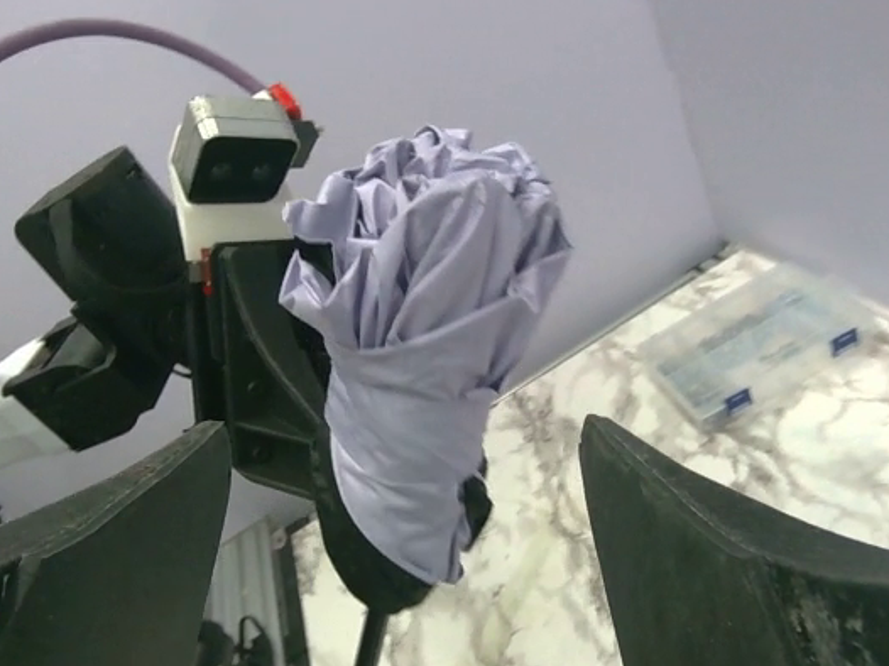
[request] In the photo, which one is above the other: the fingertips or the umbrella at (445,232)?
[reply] The umbrella at (445,232)
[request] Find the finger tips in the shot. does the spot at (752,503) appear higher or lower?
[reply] Lower
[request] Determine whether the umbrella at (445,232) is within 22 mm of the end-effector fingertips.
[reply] Nope
